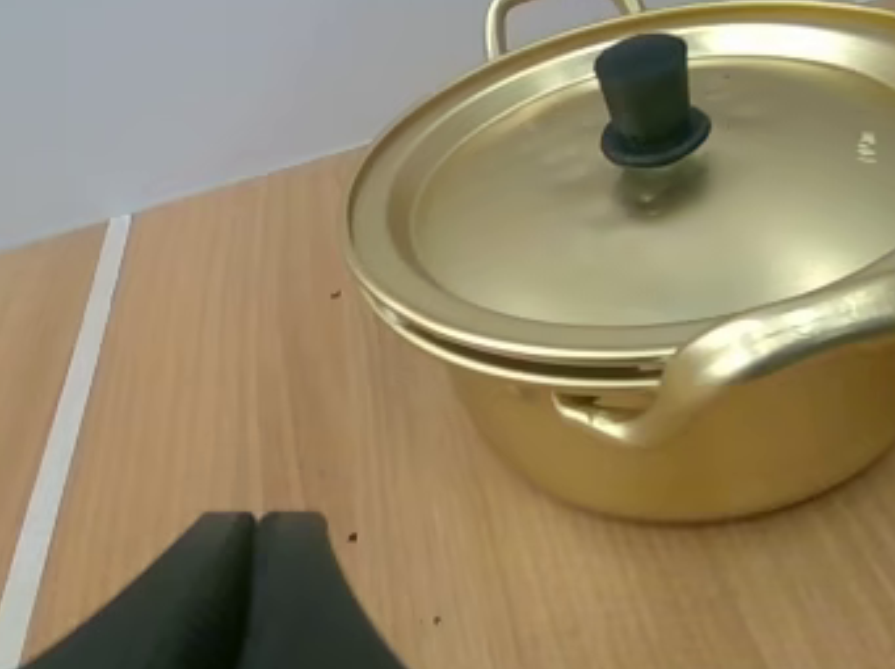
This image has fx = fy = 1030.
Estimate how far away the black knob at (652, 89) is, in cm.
25.2
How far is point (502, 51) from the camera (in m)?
0.341
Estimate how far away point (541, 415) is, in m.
0.232
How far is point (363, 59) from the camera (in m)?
0.456
